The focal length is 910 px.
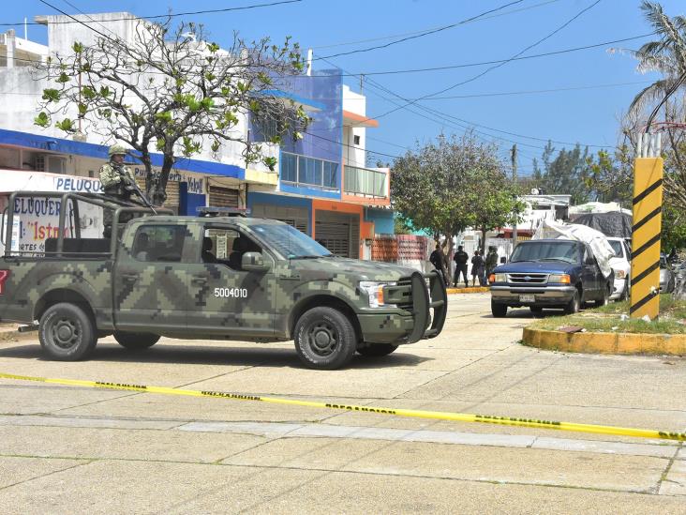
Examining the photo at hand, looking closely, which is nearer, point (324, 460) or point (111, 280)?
point (324, 460)

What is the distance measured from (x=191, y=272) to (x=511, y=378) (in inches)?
159

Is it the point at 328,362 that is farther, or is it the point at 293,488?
the point at 328,362

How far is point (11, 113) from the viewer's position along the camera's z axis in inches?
1065

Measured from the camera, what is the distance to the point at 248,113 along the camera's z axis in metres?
32.1

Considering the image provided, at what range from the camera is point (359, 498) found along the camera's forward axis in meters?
5.34

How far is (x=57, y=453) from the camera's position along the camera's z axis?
6590mm

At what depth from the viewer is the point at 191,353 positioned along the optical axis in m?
12.9

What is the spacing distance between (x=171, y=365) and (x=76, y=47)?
8.11 m

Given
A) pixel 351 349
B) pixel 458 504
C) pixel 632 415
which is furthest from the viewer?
pixel 351 349

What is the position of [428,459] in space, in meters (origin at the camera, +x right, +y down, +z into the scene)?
(0.59, 1.39, 6.33)

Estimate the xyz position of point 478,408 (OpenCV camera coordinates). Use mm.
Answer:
(1240, 1382, 8375)

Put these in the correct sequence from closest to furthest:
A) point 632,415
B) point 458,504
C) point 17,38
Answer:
point 458,504, point 632,415, point 17,38

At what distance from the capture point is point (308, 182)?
1420 inches

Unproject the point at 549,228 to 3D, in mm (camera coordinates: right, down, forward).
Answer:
(6279, -883, 27781)

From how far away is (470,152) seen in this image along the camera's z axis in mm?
41156

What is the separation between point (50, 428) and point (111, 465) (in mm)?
1574

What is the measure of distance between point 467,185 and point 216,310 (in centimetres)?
2959

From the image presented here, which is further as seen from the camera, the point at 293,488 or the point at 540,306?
the point at 540,306

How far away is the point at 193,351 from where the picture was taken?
13094mm

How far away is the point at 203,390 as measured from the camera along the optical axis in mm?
9547

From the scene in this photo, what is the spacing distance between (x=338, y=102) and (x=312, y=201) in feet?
15.1

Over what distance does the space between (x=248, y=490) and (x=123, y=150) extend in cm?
919
